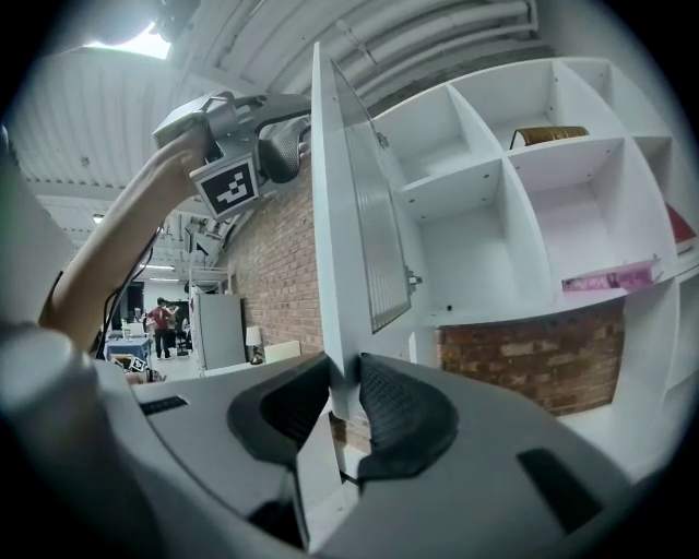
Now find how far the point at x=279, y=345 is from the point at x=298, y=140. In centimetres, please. I get 115.5 cm.
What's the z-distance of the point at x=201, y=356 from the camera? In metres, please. Close to 1.371 m.
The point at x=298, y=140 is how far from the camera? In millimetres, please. It's roughly 165 mm from the lens.
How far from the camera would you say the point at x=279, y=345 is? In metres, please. Approximately 1.030 m.
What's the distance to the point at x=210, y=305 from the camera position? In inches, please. Maybe 62.1 in.
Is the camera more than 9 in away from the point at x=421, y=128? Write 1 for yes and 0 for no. 1
